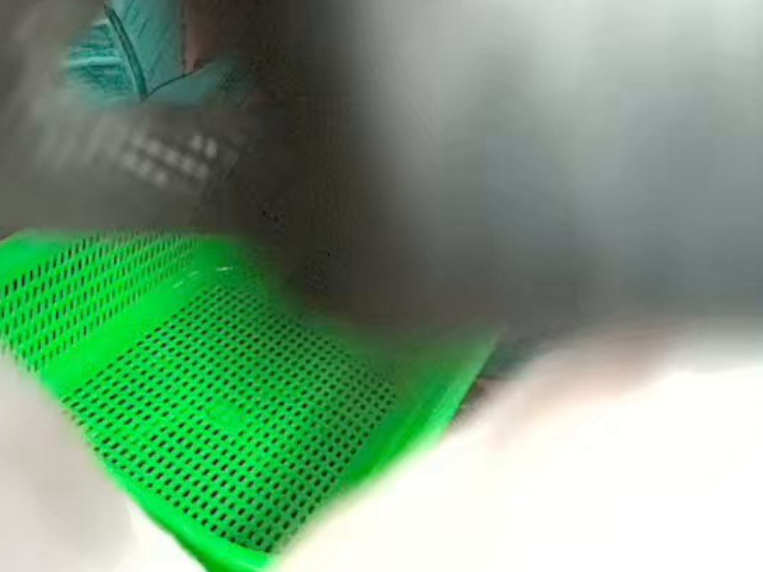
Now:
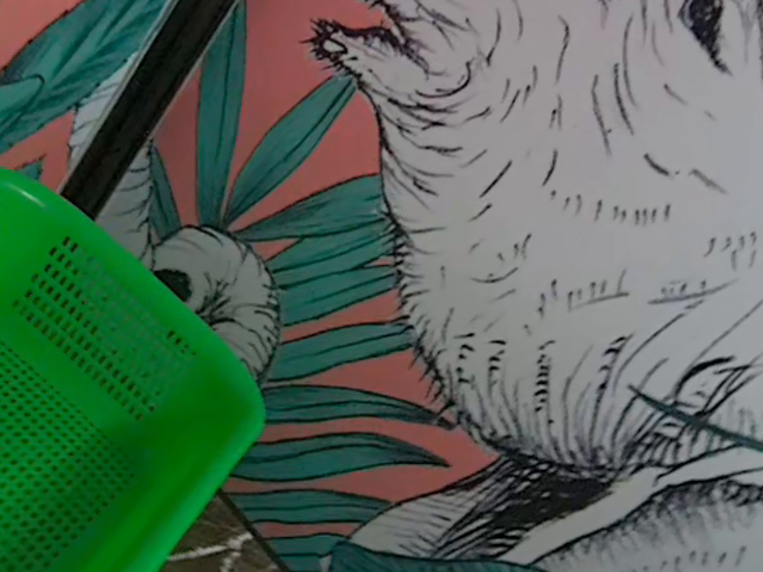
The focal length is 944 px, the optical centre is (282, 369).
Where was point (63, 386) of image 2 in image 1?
[316, 326]
